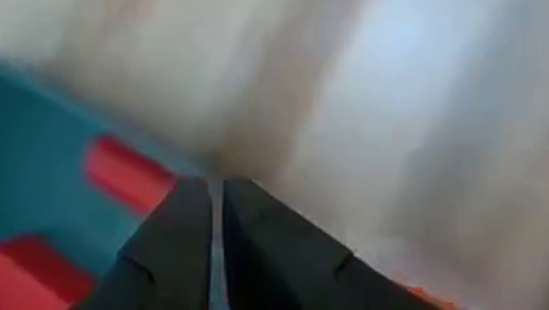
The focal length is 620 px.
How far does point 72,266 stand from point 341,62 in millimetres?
155

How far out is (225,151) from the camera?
0.897 feet

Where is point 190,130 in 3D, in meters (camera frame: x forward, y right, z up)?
(0.278, -0.038, 0.011)

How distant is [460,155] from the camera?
0.245m

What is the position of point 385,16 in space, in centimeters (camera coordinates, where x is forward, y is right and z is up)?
(24.9, 4.2, 5.4)

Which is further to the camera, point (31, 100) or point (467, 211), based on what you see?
point (31, 100)

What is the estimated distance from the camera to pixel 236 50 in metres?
0.268

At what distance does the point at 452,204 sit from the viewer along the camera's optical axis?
0.247 meters

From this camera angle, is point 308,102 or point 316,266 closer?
point 316,266

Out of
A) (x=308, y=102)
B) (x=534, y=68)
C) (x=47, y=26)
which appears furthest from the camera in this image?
(x=47, y=26)

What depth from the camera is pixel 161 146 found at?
0.282 meters

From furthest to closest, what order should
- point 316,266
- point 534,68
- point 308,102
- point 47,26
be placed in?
point 47,26 → point 308,102 → point 534,68 → point 316,266

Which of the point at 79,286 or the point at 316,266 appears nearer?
the point at 316,266

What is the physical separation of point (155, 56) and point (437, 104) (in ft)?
0.399

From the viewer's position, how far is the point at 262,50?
10.42 inches

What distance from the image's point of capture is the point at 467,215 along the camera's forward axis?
0.246m

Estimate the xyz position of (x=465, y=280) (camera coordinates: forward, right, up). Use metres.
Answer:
(0.248, 0.068, -0.045)

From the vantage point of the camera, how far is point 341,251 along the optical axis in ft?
0.264

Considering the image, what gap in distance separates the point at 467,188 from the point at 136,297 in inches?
7.83

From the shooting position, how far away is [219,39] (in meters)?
0.270

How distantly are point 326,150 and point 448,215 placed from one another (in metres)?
0.050

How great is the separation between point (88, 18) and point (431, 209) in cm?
17.5

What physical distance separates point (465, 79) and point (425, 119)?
0.79 inches
